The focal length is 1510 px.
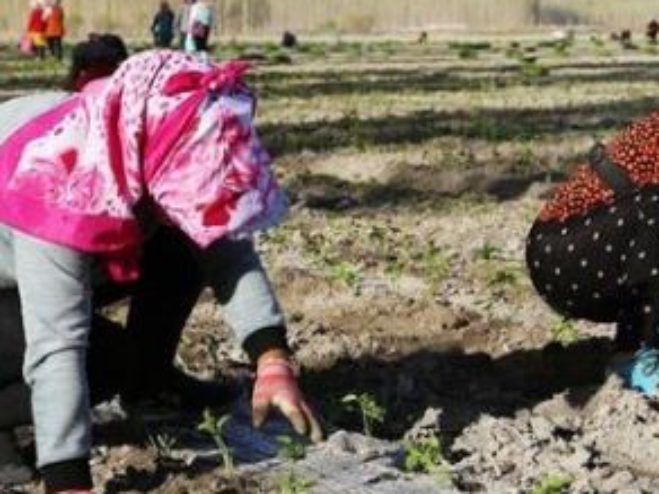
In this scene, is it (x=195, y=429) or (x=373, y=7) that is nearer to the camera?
(x=195, y=429)

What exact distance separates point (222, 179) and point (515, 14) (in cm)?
5863

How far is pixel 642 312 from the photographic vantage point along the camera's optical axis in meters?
4.30

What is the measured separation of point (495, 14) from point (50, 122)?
58.6m

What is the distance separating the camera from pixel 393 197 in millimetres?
8470

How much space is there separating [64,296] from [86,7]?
50.9 metres

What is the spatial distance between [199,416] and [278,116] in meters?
9.74

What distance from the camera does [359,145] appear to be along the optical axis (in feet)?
35.5

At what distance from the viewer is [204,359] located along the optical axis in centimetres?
484

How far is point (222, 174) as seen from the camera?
3036mm

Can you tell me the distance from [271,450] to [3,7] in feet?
168

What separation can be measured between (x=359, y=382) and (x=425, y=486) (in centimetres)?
105

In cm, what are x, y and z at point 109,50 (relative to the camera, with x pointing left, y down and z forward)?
(72, -64, 503)

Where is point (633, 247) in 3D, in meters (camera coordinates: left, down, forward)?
(-0.86, 0.00, 4.22)

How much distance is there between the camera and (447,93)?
1671 centimetres

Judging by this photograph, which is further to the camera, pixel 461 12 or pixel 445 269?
pixel 461 12

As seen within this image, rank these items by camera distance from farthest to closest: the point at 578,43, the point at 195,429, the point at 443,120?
1. the point at 578,43
2. the point at 443,120
3. the point at 195,429

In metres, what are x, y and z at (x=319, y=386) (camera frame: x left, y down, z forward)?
(0.03, 0.42, 4.54)

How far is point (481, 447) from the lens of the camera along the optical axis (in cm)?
380

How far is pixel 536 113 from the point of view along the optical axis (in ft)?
43.8

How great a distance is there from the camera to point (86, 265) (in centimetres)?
320

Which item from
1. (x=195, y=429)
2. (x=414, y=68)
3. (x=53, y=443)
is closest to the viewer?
(x=53, y=443)

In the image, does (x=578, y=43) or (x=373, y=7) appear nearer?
(x=578, y=43)
